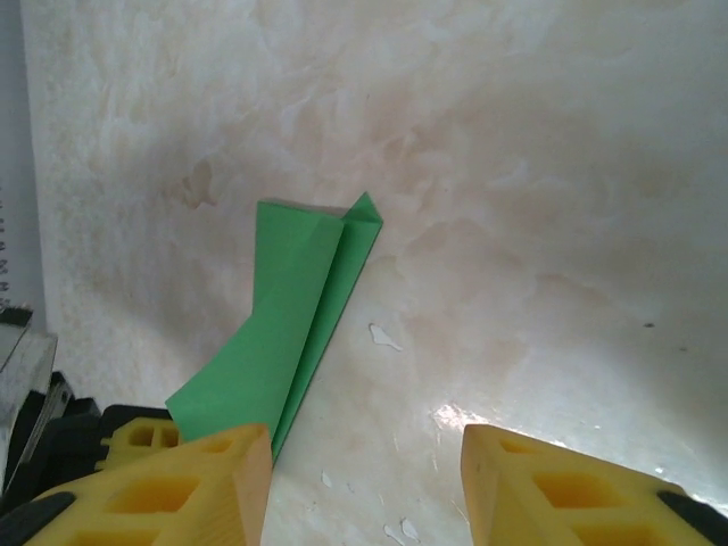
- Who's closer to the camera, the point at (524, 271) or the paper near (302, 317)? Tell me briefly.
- Going with the point at (524, 271).
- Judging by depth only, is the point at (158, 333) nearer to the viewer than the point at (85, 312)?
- Yes
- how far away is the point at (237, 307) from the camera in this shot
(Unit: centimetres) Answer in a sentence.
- The point at (237, 307) sits about 24.2 cm away.
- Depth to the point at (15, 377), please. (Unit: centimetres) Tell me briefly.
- About 13.8 cm.
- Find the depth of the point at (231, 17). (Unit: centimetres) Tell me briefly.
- 22.3 cm, roughly.
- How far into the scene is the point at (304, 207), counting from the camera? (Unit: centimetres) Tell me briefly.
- Looks like 19.4 cm.
